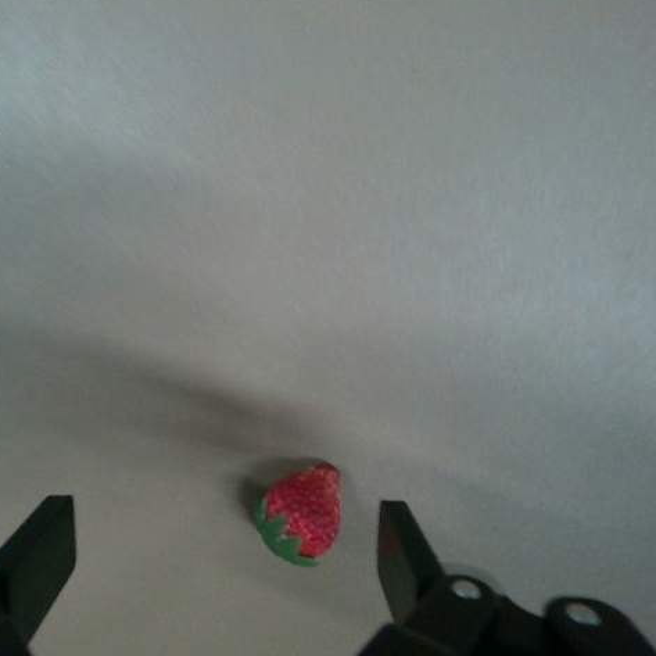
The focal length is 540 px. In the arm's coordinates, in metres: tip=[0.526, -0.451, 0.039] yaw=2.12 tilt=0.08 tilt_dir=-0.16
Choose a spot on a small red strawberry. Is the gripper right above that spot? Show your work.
Small red strawberry: pixel (298, 513)
Spot straight below the gripper: (239, 473)
Error right in the image ≈ 0.022 m
Error up in the image ≈ -0.006 m
Image right, in the arm's axes = (cos(yaw), sin(yaw)) = (cos(2.12), sin(2.12)) = (-0.522, 0.853)
Image up, in the arm's axes = (-sin(yaw), cos(yaw)) = (-0.853, -0.522)
Move = error right × image right + error up × image up = 0.022 × (-0.522, 0.853) + (-0.006) × (-0.853, -0.522) = (-0.006, 0.022) m
Goal = tip + move = (0.526, -0.451) + (-0.006, 0.022) = (0.520, -0.429) m
Distance to move = √((-0.006)² + 0.022²) = 0.023 m
Lined up (within 0.02 m)? 0.023 ≥ 0.02, so no
